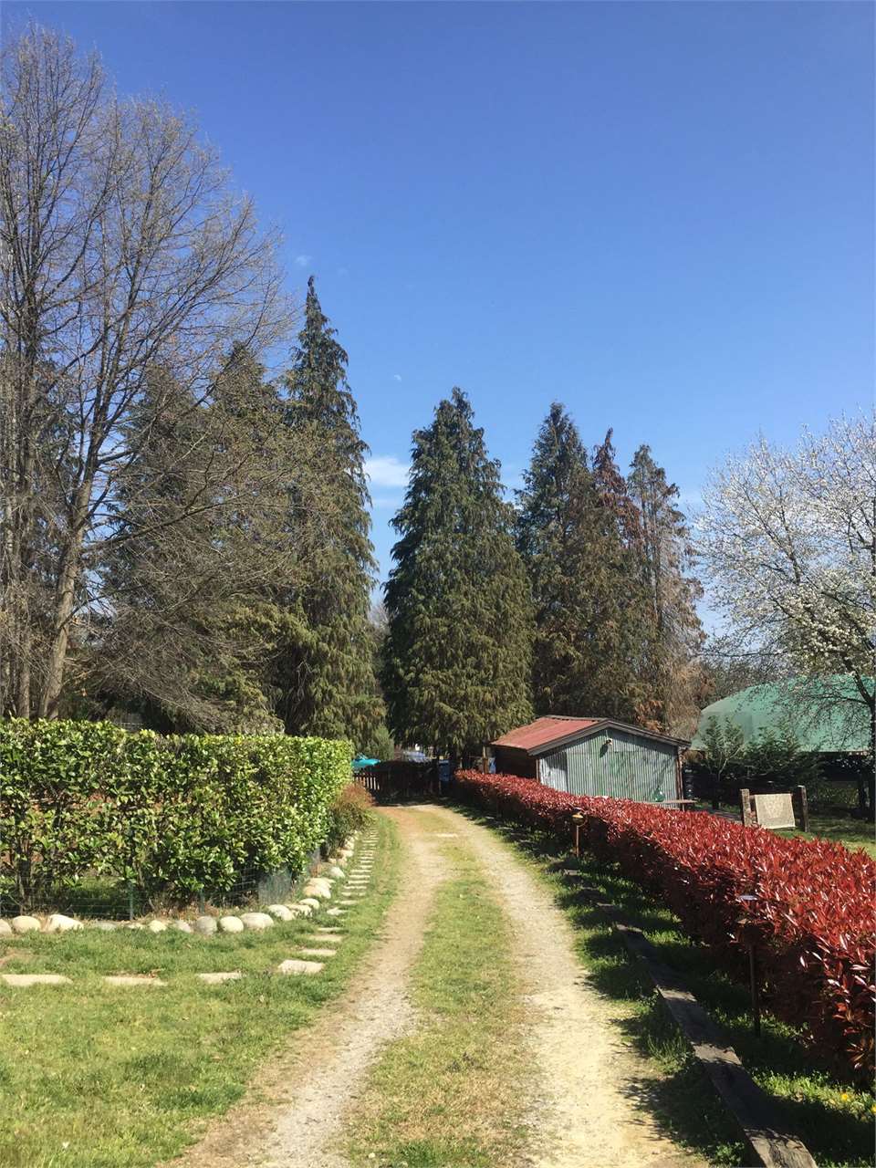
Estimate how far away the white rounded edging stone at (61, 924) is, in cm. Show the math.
Opposite edges: (44, 923), (83, 923)
Physical size ≈ 39.3 cm
Size in pixels = 83 − 44 = 39 px
Focal length ≈ 790 px
Depth = focal length × physical size / size in pixels = 790 × 39.3 / 39 = 796.1 cm
